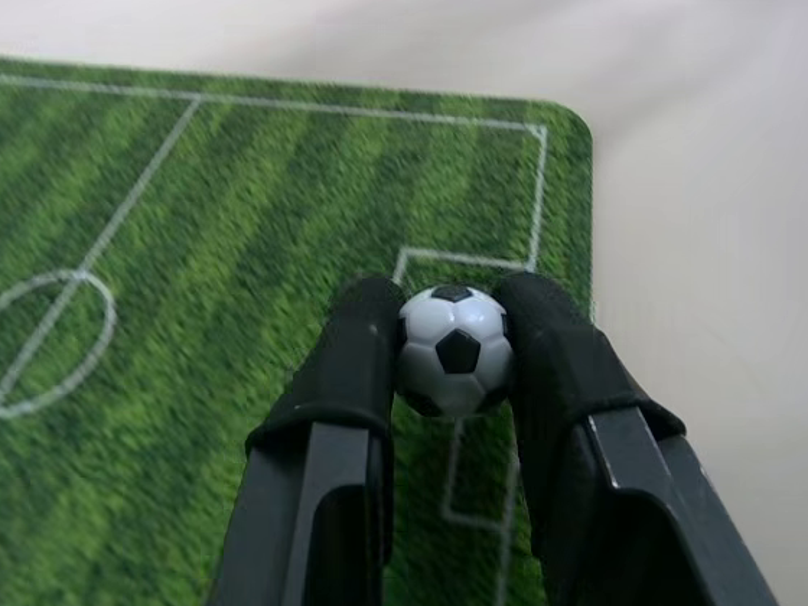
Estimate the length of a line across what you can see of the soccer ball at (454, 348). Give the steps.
Physical span ≈ 2.0 cm
Opposite edges: (454, 286), (454, 416)
Span in the image = 416 − 286 = 130 px
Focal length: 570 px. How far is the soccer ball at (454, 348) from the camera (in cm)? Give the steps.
Distance from the camera = focal length × physical span / span in the image = 570 × 2.0 / 130 = 8.8 cm
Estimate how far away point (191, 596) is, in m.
0.10
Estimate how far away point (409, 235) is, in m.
0.14
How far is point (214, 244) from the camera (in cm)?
14.7
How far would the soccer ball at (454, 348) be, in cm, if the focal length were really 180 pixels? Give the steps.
Distance from the camera = focal length × physical span / span in the image = 180 × 2.0 / 130 = 2.8 cm
